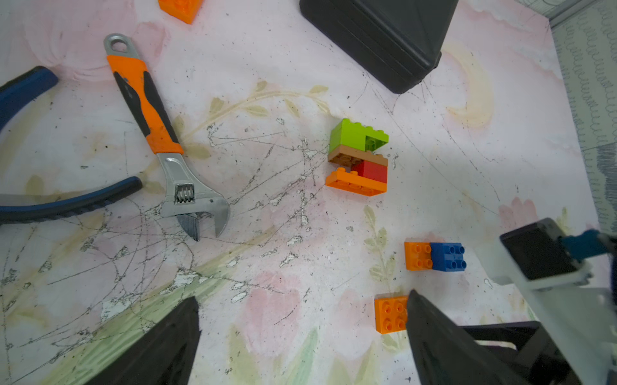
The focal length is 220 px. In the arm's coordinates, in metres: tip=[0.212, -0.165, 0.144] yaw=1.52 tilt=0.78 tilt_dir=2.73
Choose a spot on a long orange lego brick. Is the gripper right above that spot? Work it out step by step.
Long orange lego brick: pixel (345, 181)
Spot straight below the gripper: (260, 274)
Offset right in the picture ≈ 0.082 m
Offset up in the picture ≈ 0.088 m
Picture right, in the arm's axes = (cos(yaw), sin(yaw)) = (cos(1.52), sin(1.52)) = (0.051, 0.999)
Picture up, in the arm's axes = (-sin(yaw), cos(yaw)) = (-0.999, 0.051)
Move = offset right * picture right + offset up * picture up = 0.082 * (0.051, 0.999) + 0.088 * (-0.999, 0.051) = (-0.084, 0.086) m
New position = tip + move = (0.212, -0.165) + (-0.084, 0.086) = (0.128, -0.079) m
Length of the move = sqrt((-0.084)^2 + 0.086^2) = 0.120 m
Lined up (within 0.02 m)? 0.120 >= 0.02, so no
